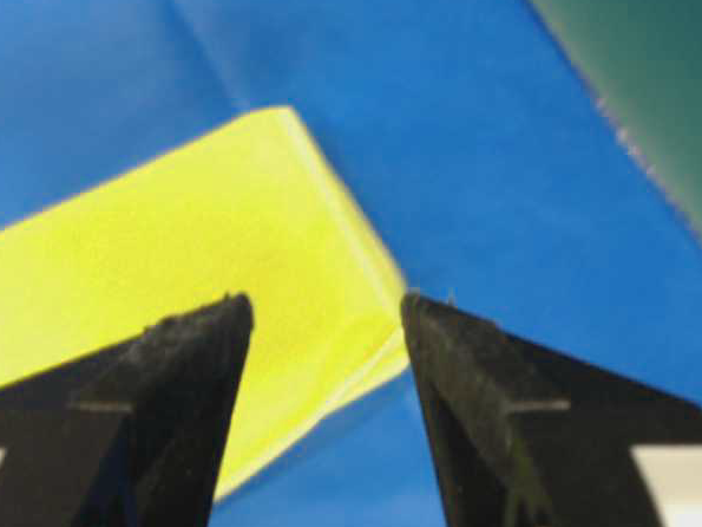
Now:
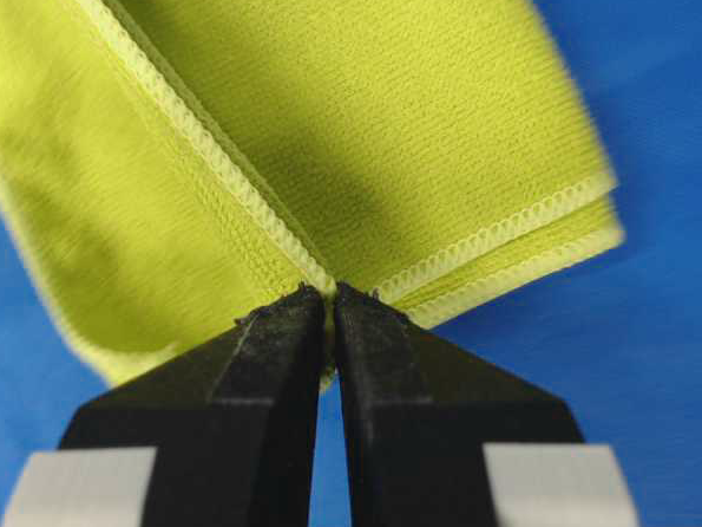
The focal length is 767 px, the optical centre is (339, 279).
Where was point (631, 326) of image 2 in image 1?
out of view
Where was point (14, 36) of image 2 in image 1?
out of view
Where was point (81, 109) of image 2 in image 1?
out of view
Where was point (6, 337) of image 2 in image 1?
out of view
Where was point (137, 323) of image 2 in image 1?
out of view
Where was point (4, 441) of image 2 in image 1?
out of view
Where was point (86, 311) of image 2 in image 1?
out of view
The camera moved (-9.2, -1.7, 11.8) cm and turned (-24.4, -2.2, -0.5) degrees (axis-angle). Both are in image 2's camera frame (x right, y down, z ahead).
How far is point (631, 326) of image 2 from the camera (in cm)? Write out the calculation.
Same point in image 1: out of view, so can't triangulate
Depth ≈ 21.0 cm
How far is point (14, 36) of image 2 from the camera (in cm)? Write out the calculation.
Same point in image 1: out of view, so can't triangulate
Depth ≈ 19.0 cm
